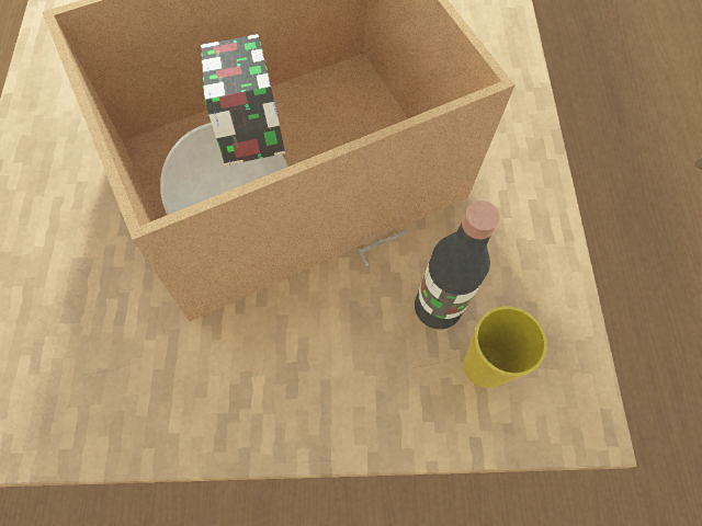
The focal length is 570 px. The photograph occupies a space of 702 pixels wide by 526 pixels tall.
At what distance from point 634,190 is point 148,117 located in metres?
1.337

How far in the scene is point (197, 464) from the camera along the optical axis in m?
0.627

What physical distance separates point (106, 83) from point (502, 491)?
110.6cm

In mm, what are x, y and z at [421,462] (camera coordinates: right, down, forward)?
(79, 222, 635)

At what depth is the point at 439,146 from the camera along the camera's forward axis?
0.615 meters

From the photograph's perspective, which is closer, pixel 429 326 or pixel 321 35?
pixel 429 326

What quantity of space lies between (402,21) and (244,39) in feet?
0.694

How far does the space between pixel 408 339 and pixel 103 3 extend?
50.8 cm

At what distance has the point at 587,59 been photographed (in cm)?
178.7

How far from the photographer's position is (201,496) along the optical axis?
1230 mm

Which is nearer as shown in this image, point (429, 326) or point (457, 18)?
point (457, 18)

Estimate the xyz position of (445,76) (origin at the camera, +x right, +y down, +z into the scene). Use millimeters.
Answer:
(113, -222, 680)

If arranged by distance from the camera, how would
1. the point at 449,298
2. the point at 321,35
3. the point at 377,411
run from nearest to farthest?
the point at 449,298 → the point at 377,411 → the point at 321,35

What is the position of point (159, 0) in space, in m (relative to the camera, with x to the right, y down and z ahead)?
(-0.215, -0.296, 0.644)

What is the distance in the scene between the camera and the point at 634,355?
1.391 metres

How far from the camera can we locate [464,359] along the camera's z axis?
679 mm

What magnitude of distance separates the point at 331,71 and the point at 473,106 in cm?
34.8

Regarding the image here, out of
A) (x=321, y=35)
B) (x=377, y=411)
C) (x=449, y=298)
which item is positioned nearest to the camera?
(x=449, y=298)

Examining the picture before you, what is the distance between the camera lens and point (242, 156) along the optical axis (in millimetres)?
601

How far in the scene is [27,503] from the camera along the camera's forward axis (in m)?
1.214

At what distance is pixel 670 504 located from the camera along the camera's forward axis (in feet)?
4.108

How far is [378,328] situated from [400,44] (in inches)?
14.69

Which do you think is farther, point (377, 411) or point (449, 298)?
point (377, 411)
